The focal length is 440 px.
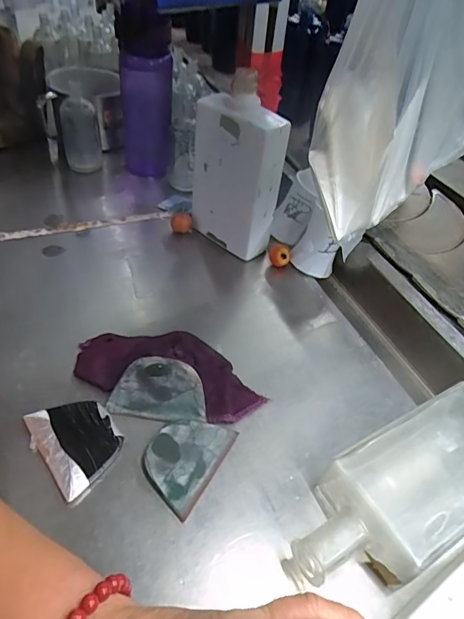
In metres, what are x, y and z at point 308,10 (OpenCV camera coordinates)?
(0.131, -0.511, 0.747)

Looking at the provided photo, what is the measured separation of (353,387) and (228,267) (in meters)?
0.220

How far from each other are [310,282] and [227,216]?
134mm

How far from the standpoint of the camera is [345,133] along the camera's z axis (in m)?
0.334

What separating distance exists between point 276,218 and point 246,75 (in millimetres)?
189

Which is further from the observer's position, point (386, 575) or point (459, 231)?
point (459, 231)

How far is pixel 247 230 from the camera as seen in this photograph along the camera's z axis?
534 millimetres

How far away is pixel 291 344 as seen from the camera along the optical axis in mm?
473

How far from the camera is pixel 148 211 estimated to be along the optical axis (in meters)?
0.641

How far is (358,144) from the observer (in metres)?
0.336

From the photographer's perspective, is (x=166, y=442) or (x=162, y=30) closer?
(x=166, y=442)

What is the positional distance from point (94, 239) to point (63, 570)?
42.5cm

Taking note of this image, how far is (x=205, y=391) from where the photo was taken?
40.1 cm

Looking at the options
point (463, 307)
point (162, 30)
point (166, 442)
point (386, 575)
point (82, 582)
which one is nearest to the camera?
point (82, 582)

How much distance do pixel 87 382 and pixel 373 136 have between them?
0.323 meters

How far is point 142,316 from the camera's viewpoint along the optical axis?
1.592 feet

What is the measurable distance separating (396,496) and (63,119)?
637mm

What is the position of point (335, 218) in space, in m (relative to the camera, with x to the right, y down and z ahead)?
(0.083, -0.073, 0.352)

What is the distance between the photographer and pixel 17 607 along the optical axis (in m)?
0.194

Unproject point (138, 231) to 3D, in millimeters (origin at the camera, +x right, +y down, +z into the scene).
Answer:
(-127, -105, 593)

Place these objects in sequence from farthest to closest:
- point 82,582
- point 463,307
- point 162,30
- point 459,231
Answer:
point 459,231
point 162,30
point 463,307
point 82,582

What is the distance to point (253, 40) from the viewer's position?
0.490 m

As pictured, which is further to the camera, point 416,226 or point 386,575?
point 416,226
